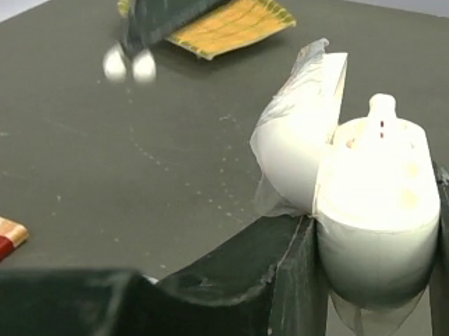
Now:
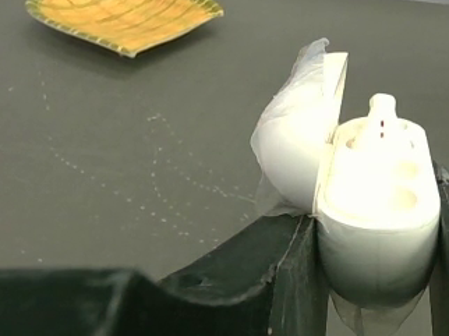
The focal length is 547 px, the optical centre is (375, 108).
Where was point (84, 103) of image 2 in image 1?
[163, 100]
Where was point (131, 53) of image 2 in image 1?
[209, 56]
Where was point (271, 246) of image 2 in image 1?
on the gripper
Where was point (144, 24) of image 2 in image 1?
[221, 29]
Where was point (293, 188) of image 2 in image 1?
moved
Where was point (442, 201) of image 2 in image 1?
on the gripper
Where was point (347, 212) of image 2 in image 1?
moved
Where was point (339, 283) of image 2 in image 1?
on the gripper
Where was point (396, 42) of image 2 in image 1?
out of view
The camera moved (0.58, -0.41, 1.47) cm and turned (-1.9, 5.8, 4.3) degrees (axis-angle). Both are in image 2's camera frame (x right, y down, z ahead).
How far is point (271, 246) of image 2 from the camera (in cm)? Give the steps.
Match in image 1: it moves with the camera, so can't triangulate
Depth by eye ≈ 9.0 cm
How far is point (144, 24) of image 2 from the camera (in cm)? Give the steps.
Match in image 1: (221, 29)
Lens distortion: small
Without the rotation = (221, 29) rotated by (1.9, -5.8, -4.3) degrees = (152, 22)
Shift in x = 152 - 144 = 8 px, too small to triangulate
Depth by eye ≈ 64.2 cm
